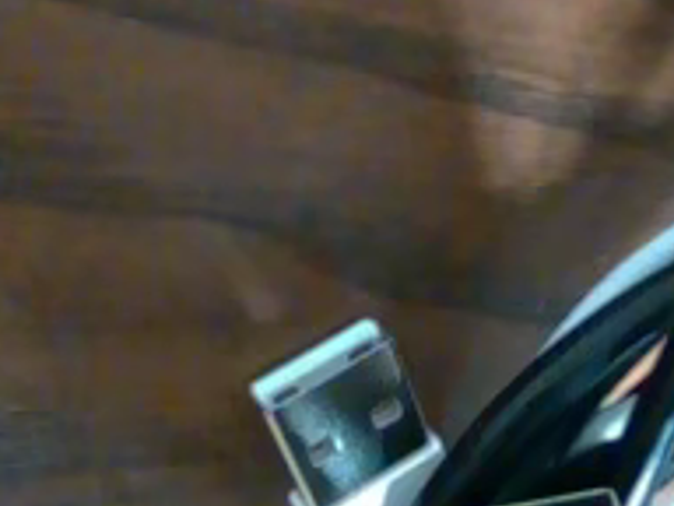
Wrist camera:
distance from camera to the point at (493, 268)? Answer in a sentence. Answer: I'd say 100 millimetres.
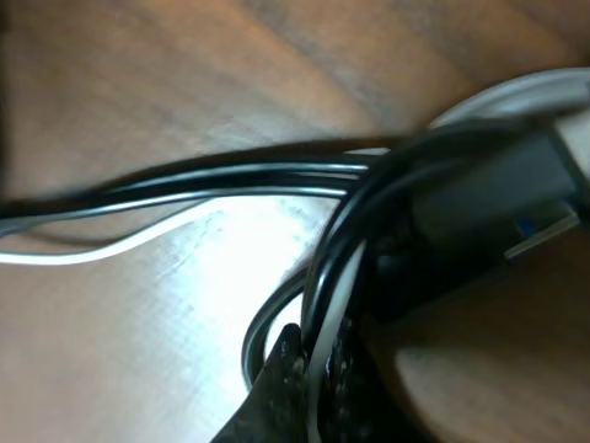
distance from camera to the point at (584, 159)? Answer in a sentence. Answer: I'd say 65 millimetres.
